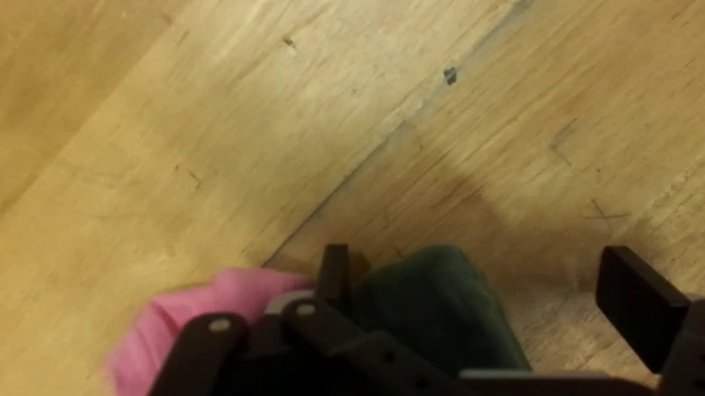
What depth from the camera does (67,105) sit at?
172mm

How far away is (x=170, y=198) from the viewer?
17.4 centimetres

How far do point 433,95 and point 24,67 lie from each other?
136mm

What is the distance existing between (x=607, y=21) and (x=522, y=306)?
0.322 feet

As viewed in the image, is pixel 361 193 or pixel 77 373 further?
pixel 77 373

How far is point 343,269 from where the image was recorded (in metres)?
0.143

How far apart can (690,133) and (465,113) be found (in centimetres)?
7.4

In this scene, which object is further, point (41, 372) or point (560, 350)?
point (41, 372)

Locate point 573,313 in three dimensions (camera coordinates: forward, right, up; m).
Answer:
(0.167, 0.077, -0.040)

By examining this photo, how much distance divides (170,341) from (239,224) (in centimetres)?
4.6

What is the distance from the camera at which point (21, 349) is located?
0.188 meters

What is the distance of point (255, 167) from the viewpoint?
0.555ft

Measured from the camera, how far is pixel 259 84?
165 millimetres

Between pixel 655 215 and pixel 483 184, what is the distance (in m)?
0.059

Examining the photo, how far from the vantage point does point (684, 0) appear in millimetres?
148

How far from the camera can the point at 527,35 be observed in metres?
0.154

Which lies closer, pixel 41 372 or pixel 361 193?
pixel 361 193

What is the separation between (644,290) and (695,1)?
93mm

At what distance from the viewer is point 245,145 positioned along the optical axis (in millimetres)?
168

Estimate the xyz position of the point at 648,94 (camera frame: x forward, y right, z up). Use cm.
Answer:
(15.3, 9.6, 3.4)

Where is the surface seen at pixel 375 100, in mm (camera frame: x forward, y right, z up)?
(162, 8, 32)
